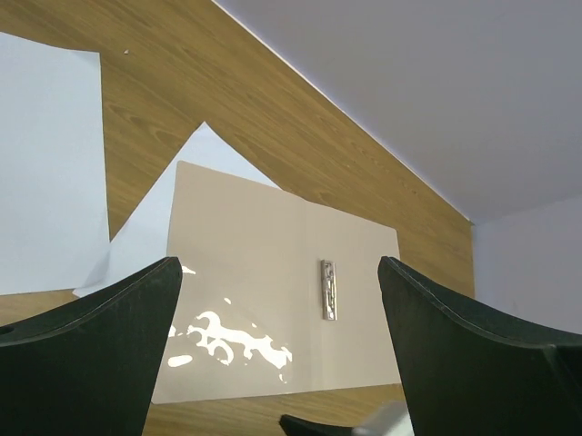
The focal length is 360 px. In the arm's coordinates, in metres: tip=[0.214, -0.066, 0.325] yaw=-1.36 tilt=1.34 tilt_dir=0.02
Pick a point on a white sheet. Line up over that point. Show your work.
White sheet: at (53, 197)
Spot straight below the gripper: (104, 329)
Gap right in the image ~ -0.077 m
Gap up in the image ~ 0.132 m
Image right, in the arm's axes = (cos(yaw), sin(yaw)) = (cos(-1.36), sin(-1.36)) = (0.209, -0.978)
Image up, in the arm's axes = (-sin(yaw), cos(yaw)) = (0.978, 0.209)
Move = gap right * image right + gap up * image up = -0.077 * (0.209, -0.978) + 0.132 * (0.978, 0.209) = (0.113, 0.103) m
Goal = tip + move = (0.214, -0.066) + (0.113, 0.103) = (0.327, 0.037) m
Distance to move = sqrt(0.113**2 + 0.103**2) = 0.153 m
Already lined up (within 0.02 m)? 0.153 >= 0.02, so no
